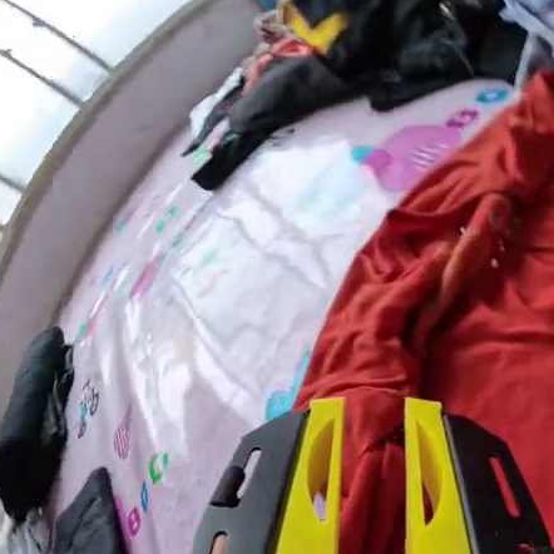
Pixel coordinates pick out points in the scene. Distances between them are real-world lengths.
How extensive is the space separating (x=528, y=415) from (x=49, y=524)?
1.440m

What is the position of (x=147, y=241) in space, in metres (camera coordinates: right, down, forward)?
(-0.482, -0.153, 1.337)

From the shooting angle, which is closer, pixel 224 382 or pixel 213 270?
pixel 224 382

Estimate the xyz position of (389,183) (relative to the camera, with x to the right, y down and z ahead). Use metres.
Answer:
(0.160, -0.148, 0.528)

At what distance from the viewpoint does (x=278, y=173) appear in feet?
2.692

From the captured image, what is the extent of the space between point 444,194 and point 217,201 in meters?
0.693

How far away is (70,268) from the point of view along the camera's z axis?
8.225 ft

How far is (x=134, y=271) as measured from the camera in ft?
4.104

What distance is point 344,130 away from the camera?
73.9 centimetres

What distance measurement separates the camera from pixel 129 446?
0.656m

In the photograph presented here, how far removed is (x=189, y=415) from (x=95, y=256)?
1.985m

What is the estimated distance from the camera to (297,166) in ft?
2.545

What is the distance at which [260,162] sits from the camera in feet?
3.102

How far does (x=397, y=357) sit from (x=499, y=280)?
0.423 feet

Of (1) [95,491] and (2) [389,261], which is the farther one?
(1) [95,491]

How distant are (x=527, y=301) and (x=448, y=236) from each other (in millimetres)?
130

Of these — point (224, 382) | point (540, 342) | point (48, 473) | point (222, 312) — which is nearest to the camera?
point (540, 342)

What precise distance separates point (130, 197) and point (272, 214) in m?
1.887

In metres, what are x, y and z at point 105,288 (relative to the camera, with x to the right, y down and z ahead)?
(-0.738, 0.007, 1.496)

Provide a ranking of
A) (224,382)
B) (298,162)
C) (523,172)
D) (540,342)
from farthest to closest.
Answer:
(298,162)
(224,382)
(523,172)
(540,342)

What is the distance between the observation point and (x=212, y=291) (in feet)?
2.332

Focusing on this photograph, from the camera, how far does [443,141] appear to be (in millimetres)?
511
